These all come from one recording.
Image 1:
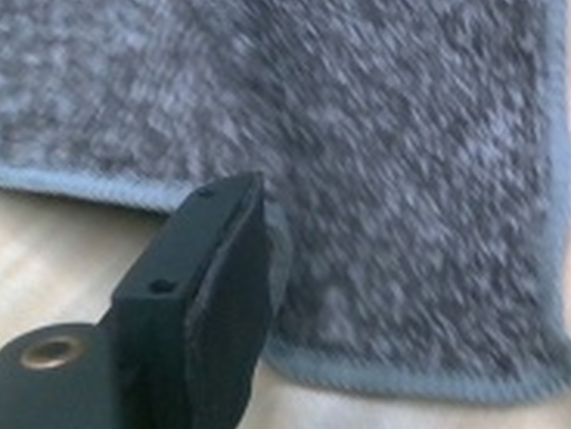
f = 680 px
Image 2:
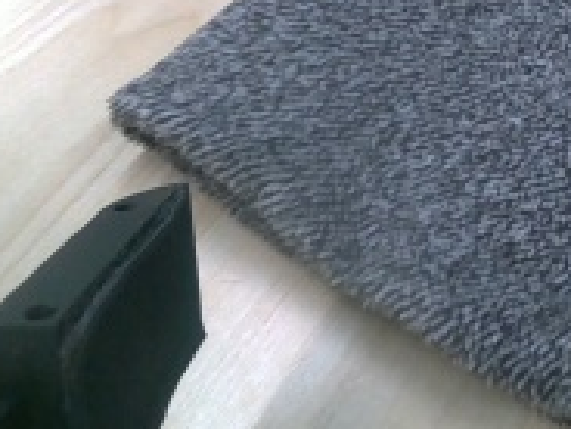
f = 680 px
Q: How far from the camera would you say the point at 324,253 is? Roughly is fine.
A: Its depth is about 6in.
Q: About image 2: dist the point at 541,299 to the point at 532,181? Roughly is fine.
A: Roughly 1in.
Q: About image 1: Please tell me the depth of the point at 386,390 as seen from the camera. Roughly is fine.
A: Somewhere near 5in.
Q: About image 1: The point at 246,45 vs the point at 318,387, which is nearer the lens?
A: The point at 318,387.
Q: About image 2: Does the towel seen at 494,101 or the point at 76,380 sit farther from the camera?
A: The towel seen at 494,101 is further away.
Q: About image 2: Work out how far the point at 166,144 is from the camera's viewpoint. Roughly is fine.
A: 6in, roughly.
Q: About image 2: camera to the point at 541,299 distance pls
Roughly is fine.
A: About 5in.
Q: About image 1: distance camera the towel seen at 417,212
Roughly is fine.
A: 5in from the camera.
